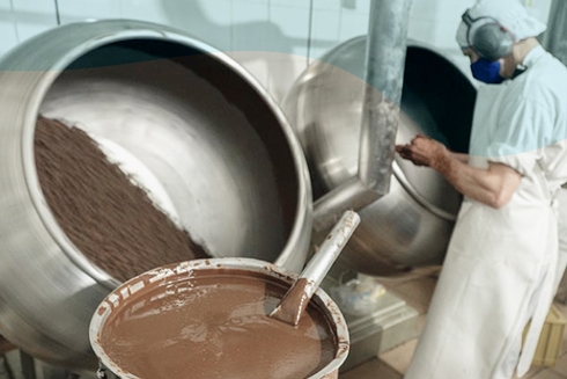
**Question:** Need depth of the stainless steel mixing drum @ (411, 186) from the camera.
A: 1.60 m
B: 2.73 m
**Answer:** B

**Question:** Need depth of the blue face mask @ (487, 71) from the camera.
A: 2.65 m
B: 1.08 m
C: 0.69 m
D: 1.69 m
**Answer:** A

**Question:** Which sits closer to the camera, the spot at pixel (527, 139) or the spot at pixel (277, 277), in this frame?
A: the spot at pixel (277, 277)
B: the spot at pixel (527, 139)
**Answer:** A

